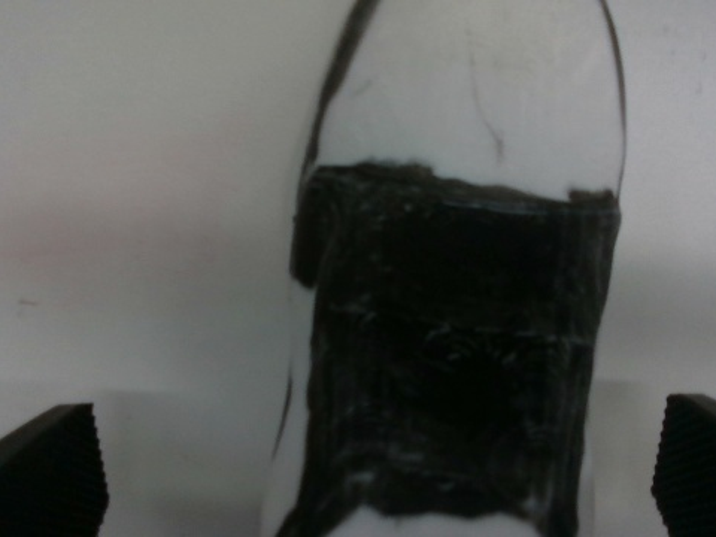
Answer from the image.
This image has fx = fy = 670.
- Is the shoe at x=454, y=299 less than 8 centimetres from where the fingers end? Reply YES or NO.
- YES
